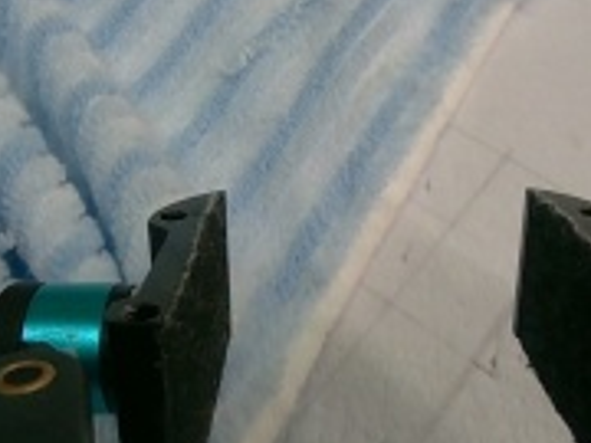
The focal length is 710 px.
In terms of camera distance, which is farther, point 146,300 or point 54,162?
point 54,162

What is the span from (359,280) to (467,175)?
0.124 ft

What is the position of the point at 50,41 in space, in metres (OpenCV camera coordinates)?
(-0.059, -0.043, 0.171)

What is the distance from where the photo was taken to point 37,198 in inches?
6.08

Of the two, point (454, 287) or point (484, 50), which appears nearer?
point (454, 287)

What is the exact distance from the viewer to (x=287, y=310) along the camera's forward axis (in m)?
0.142

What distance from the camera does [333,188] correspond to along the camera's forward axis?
15.9cm

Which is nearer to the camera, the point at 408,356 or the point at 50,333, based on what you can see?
the point at 50,333

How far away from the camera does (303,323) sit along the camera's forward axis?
14.1cm

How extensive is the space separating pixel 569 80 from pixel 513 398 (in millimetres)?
87

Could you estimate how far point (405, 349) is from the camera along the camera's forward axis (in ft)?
0.457

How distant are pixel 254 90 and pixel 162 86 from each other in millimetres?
22

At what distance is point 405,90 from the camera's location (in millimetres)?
175

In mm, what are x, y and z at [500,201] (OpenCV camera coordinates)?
(46, -4, 159)

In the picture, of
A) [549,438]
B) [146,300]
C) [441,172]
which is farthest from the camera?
[441,172]

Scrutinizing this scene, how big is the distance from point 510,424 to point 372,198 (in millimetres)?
55

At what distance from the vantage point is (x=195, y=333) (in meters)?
0.085

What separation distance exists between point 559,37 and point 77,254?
0.134m

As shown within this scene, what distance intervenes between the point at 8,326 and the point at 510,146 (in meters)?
0.124

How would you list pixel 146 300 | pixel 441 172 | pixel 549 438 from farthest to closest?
pixel 441 172
pixel 549 438
pixel 146 300

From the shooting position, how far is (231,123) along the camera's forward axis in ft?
0.544

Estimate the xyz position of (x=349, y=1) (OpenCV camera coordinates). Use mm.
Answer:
(14, -59, 190)

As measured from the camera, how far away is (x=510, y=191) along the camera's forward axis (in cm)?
16.1
